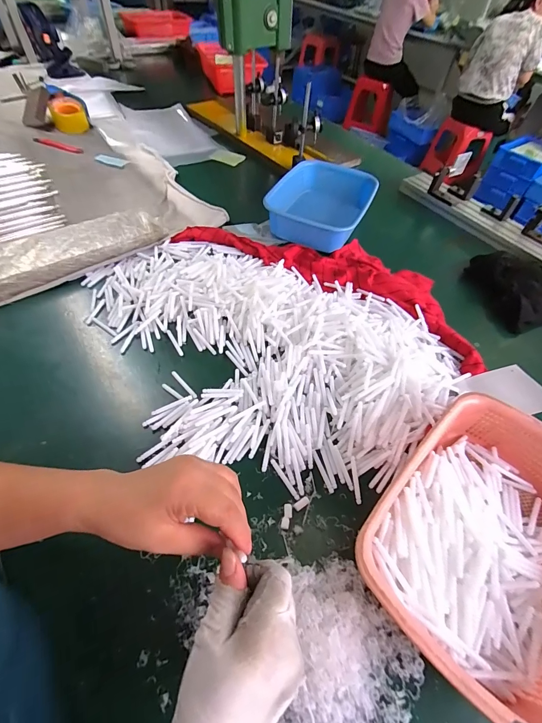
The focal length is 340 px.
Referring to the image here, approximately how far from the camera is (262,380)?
50.6 cm

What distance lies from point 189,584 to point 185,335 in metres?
0.349

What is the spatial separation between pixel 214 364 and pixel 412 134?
2527mm

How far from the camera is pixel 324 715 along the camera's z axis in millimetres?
280

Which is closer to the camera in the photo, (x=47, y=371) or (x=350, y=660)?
(x=350, y=660)

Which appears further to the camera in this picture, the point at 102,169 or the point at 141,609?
the point at 102,169

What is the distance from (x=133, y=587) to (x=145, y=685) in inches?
3.11

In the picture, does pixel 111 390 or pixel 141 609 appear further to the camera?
pixel 111 390

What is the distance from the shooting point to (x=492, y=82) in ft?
6.451

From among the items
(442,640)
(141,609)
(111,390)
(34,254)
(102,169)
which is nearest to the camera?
(442,640)

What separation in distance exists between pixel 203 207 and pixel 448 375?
2.072 ft

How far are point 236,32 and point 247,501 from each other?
3.379ft

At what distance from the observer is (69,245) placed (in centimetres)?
62.1

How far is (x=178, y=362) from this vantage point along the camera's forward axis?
524 millimetres

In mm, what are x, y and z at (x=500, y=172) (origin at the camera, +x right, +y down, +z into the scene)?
(1389, -1139, 2049)

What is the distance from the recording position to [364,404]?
0.468m

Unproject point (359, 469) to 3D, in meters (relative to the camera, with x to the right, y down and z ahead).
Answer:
(0.115, 0.142, 0.434)

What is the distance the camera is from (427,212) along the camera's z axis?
94.0 centimetres

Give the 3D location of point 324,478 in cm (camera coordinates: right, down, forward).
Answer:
(6.9, 15.1, 42.7)

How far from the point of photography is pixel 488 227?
0.827 metres

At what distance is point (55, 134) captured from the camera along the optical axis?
0.929 metres

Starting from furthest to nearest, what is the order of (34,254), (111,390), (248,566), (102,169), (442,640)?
(102,169), (34,254), (111,390), (442,640), (248,566)

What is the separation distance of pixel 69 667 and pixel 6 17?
231.5cm
